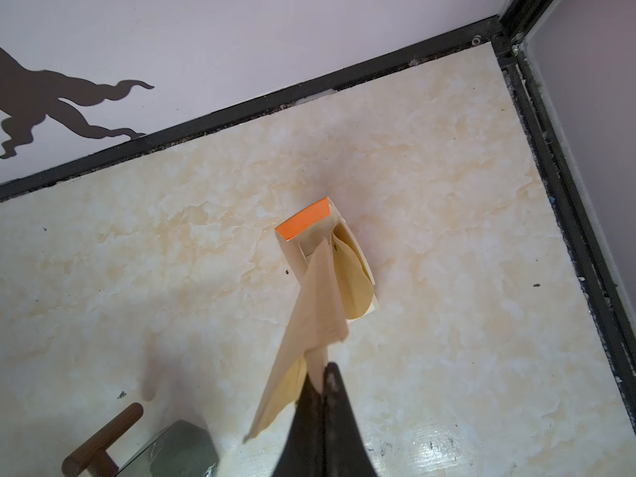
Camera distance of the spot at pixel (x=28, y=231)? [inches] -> 15.7 inches
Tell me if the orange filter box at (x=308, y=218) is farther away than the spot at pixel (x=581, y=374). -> No
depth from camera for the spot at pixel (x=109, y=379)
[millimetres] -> 364 millimetres
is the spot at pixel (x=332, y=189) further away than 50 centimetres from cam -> No
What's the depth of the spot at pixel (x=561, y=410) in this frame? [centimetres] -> 29.0 centimetres
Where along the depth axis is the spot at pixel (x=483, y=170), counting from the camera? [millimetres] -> 318 millimetres
